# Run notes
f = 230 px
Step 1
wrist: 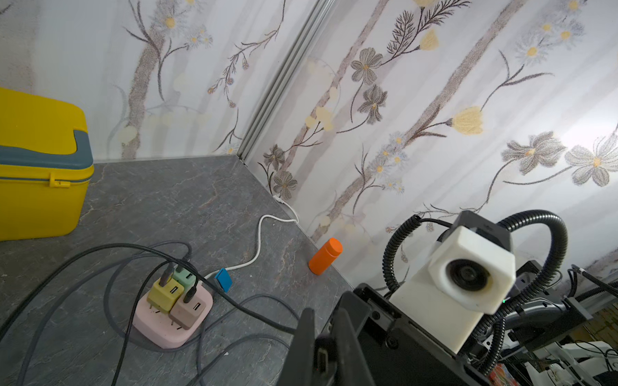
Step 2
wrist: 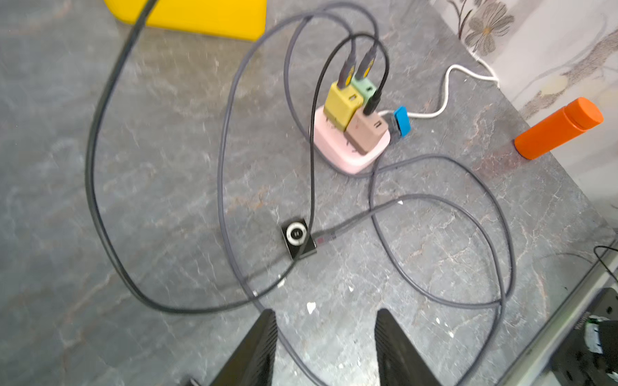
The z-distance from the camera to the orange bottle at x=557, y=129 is 39 centimeters.
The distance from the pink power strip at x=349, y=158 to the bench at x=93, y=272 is 27 centimeters.
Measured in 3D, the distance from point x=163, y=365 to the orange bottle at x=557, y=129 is 64 centimeters.
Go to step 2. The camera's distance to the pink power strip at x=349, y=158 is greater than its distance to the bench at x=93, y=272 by 8 centimeters.
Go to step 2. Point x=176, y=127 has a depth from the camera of 29 centimeters.
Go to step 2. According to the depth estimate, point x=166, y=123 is 29 centimeters from the camera.
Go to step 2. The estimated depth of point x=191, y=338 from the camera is 21 centimeters.
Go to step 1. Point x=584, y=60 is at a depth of 49 centimeters.
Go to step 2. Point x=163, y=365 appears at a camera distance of 20 centimeters.
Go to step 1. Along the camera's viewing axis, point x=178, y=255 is 51 centimeters out.
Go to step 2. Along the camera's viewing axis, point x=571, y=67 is 46 centimeters out.
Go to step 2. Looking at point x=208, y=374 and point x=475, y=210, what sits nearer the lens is point x=208, y=374.
